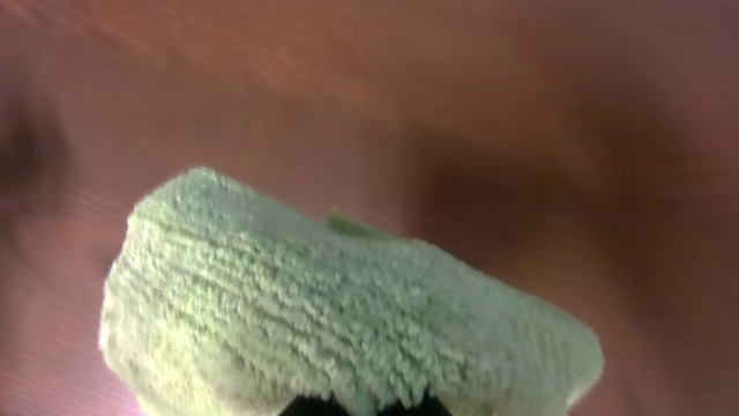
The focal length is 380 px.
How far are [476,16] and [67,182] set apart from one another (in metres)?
0.448

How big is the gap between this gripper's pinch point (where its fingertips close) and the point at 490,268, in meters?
0.276

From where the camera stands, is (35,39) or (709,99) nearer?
(709,99)

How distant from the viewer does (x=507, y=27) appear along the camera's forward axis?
38.5cm

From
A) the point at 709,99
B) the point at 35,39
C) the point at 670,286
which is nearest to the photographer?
the point at 670,286

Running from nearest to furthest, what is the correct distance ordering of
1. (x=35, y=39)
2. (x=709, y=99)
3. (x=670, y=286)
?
(x=670, y=286) → (x=709, y=99) → (x=35, y=39)

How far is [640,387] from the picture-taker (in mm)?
324

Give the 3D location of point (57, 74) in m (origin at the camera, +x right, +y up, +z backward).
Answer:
(-0.325, 0.139, -0.390)

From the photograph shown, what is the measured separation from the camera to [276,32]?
0.391 m

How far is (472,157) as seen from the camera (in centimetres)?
36.3

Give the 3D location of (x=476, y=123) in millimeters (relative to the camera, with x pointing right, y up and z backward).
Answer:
(109, 82, -369)

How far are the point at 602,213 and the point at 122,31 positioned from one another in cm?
52.1

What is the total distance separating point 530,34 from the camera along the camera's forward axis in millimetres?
383

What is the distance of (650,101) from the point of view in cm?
36.7

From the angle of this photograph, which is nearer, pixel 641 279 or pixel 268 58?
pixel 641 279

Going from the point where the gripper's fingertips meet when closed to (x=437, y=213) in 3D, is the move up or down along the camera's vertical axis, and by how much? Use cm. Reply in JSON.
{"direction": "up", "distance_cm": 2.8}

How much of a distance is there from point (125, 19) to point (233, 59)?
0.132 metres

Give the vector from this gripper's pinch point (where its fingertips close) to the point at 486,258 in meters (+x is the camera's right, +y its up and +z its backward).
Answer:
(0.112, -0.013, -0.252)

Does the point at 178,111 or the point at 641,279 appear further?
the point at 178,111

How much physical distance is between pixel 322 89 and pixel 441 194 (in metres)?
0.159

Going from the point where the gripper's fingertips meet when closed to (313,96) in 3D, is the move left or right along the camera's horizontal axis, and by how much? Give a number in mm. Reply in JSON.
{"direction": "left", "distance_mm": 53}

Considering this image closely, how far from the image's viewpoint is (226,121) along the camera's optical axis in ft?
1.234

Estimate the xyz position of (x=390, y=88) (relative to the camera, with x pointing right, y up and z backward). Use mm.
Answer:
(25, 119, -377)

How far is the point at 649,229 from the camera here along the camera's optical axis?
34.6cm

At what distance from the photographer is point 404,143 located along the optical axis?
1.204ft

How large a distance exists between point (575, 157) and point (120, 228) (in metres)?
0.446

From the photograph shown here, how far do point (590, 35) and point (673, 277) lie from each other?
25.0cm
